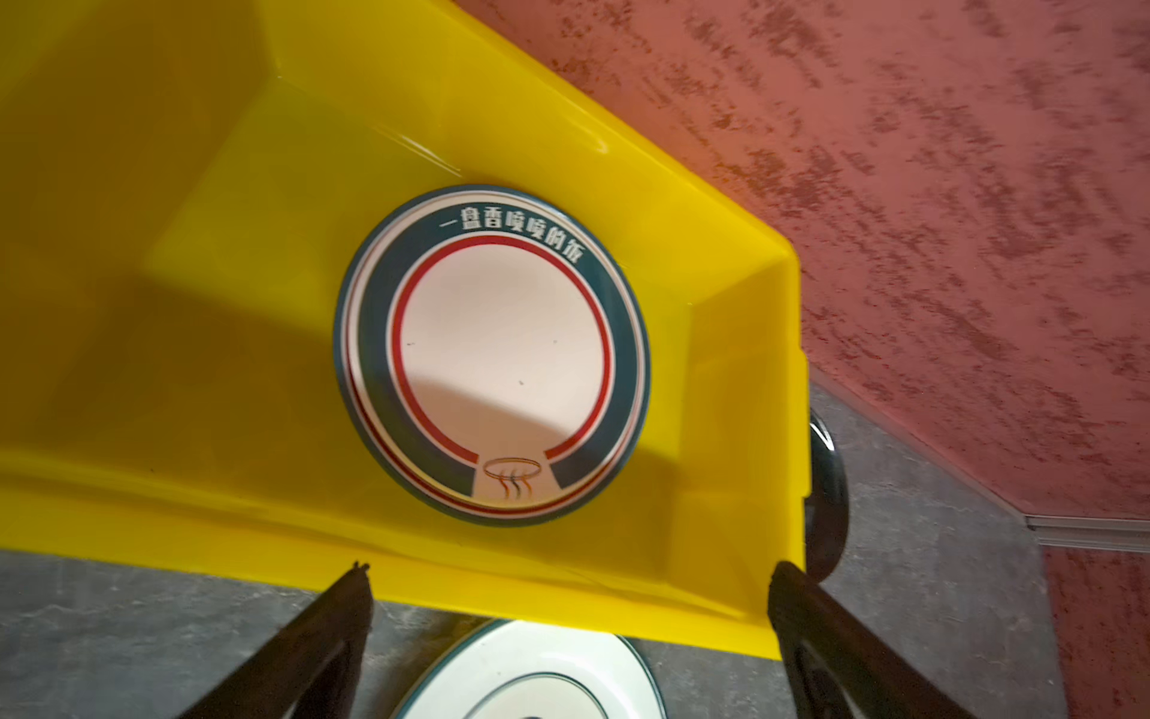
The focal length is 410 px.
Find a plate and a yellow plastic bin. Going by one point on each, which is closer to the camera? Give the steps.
Plate: pixel (493, 355), depth ≈ 25.2 cm
Yellow plastic bin: pixel (217, 136), depth ≈ 21.5 cm
Compare the depths: 21.5 < 25.2
Answer: yellow plastic bin
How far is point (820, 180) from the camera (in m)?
0.281
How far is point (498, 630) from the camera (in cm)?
21.5
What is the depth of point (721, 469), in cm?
27.5
